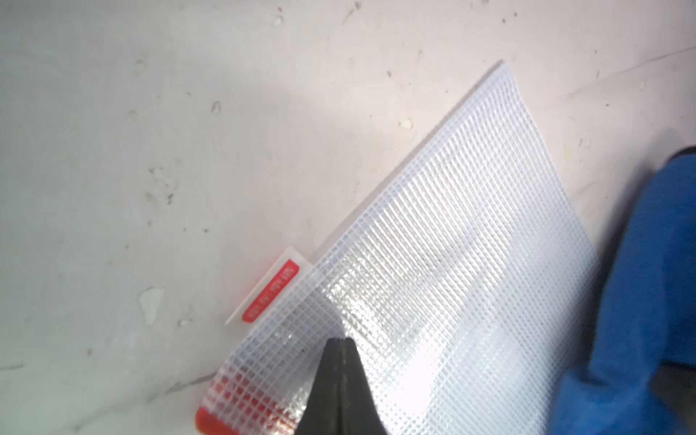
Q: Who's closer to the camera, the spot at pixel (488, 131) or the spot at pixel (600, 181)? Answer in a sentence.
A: Pretty sure it's the spot at pixel (488, 131).
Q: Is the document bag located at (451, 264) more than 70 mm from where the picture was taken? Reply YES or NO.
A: YES
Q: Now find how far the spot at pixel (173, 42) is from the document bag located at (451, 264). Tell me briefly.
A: 124 mm or so.
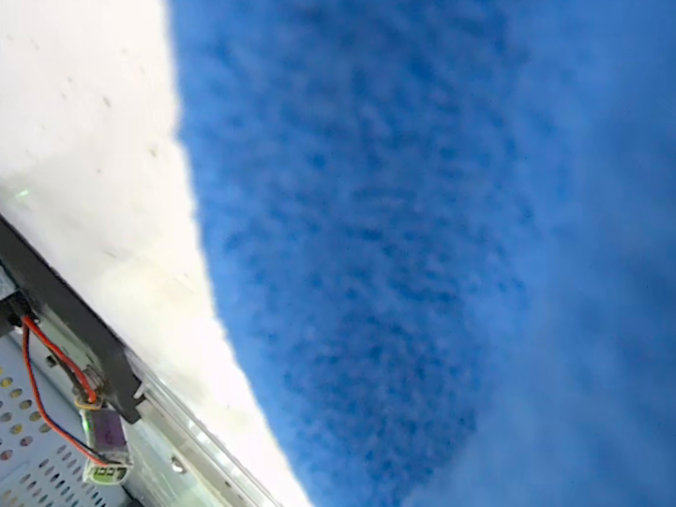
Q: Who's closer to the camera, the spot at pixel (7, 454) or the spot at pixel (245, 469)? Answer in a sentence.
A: Pretty sure it's the spot at pixel (245, 469).
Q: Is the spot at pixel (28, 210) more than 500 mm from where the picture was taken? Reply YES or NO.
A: NO
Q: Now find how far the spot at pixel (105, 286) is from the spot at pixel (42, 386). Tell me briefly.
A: 374 mm or so.
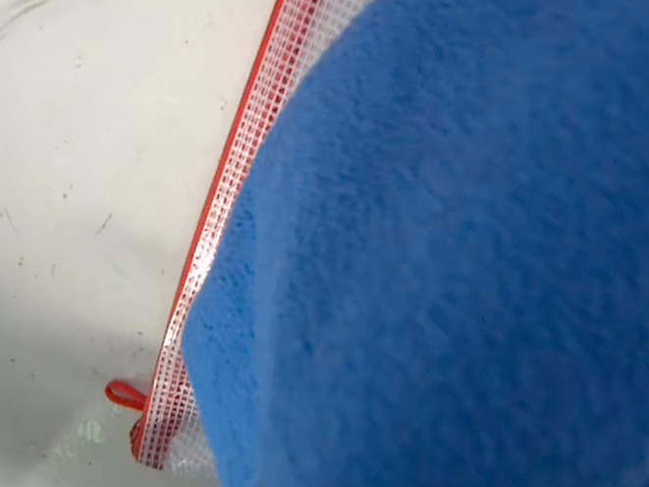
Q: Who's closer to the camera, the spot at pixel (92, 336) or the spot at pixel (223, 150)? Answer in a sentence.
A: Pretty sure it's the spot at pixel (223, 150).
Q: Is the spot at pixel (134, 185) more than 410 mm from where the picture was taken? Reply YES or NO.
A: NO
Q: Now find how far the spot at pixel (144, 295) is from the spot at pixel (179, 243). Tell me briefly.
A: 32 mm or so.
